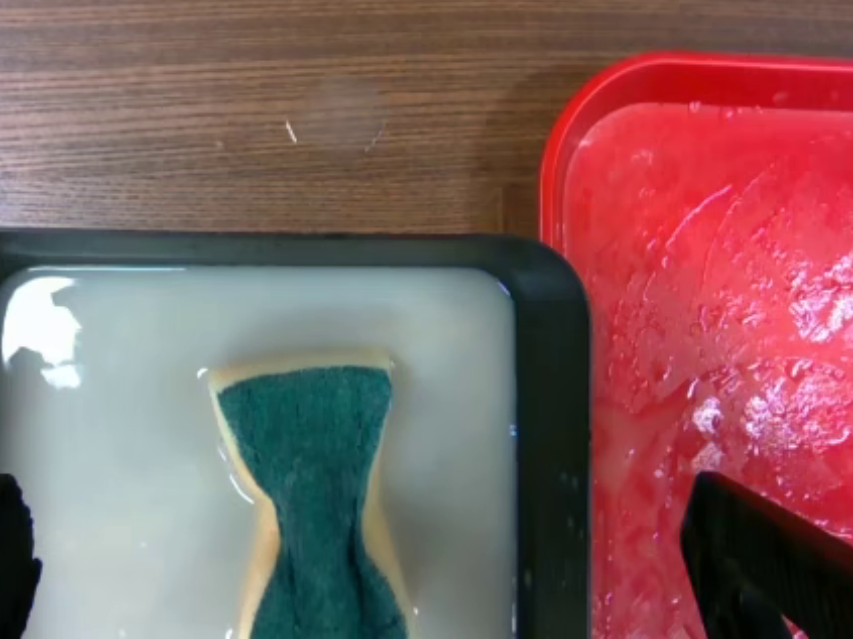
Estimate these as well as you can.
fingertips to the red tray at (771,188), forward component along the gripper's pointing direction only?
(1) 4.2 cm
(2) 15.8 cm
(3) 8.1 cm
(2)
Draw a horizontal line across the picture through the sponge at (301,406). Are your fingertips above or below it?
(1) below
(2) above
(1)
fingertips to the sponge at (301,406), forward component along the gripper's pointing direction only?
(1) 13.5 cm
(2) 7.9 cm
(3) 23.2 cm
(2)
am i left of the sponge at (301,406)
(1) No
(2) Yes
(1)
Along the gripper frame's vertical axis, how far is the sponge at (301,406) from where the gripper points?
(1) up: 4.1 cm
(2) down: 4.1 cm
(2)
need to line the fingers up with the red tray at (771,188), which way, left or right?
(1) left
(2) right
(2)
